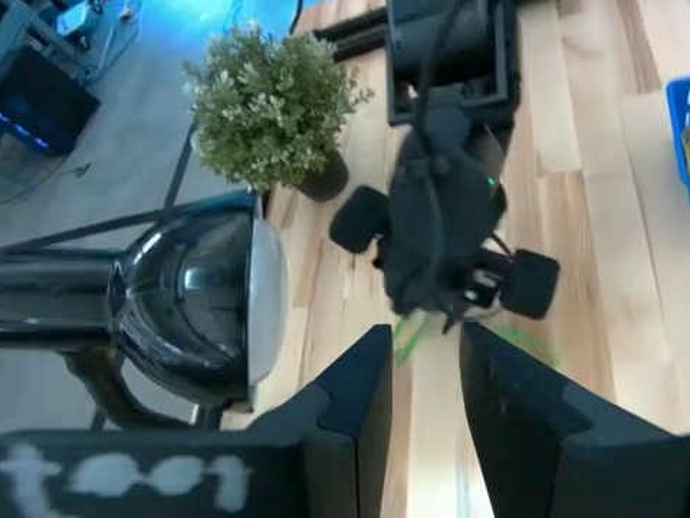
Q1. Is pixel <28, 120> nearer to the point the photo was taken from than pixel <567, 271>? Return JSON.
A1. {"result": false}

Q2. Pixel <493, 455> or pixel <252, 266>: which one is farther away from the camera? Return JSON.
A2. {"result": "pixel <252, 266>"}

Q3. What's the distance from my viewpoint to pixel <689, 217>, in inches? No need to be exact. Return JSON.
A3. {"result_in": 15}

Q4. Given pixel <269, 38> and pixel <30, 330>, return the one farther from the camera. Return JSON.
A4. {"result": "pixel <269, 38>"}

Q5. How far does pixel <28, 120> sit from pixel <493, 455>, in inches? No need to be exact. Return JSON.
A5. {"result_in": 150}

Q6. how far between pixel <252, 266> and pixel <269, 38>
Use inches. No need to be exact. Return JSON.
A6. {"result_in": 13}

